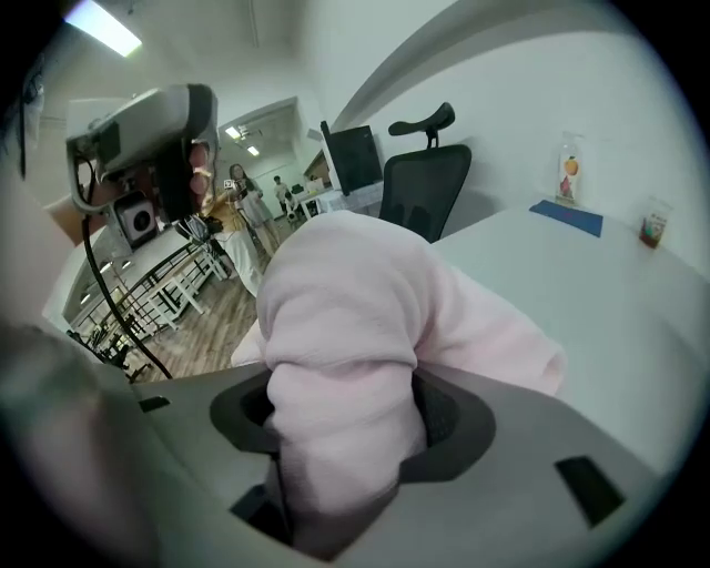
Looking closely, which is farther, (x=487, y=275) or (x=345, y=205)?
(x=345, y=205)

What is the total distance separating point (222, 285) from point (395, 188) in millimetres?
3686

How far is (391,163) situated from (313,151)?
3222 millimetres

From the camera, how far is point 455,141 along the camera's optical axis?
62.0cm

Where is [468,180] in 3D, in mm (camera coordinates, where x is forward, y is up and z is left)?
(682, 518, -595)

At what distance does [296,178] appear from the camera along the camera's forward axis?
522.8 cm

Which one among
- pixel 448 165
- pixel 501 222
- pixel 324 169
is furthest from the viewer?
pixel 324 169

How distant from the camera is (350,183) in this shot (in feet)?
4.206

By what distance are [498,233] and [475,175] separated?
1.984 feet

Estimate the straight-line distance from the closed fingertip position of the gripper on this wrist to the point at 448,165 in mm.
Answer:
770

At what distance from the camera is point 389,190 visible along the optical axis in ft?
2.848

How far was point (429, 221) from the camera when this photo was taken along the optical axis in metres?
0.638

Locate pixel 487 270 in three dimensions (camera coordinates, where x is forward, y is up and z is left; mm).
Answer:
(226, 18, -216)

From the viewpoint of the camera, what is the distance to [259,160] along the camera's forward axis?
4.472m

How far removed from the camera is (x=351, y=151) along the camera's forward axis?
3.763 feet

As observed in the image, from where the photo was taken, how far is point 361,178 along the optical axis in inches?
50.57

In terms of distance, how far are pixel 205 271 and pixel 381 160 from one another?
16.649 feet

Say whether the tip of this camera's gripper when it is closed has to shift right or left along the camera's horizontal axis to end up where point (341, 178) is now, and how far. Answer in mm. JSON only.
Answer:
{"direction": "left", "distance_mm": 62}

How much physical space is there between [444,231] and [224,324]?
2.605 meters

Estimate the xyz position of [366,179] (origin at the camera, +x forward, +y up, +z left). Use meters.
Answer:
(1.302, 0.873, -0.121)

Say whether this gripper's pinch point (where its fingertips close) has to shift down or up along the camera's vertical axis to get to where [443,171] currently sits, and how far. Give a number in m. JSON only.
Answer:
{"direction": "up", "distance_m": 0.500}

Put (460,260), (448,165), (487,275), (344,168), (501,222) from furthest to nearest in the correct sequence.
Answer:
(344,168), (448,165), (501,222), (460,260), (487,275)

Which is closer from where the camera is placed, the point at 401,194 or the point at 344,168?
the point at 401,194

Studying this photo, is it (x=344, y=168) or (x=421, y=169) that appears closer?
(x=421, y=169)

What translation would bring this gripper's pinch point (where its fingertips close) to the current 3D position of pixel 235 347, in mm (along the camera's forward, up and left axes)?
(1361, -635, 1198)

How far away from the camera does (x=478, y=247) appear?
27.5 cm

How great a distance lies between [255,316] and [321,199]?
149.6 centimetres
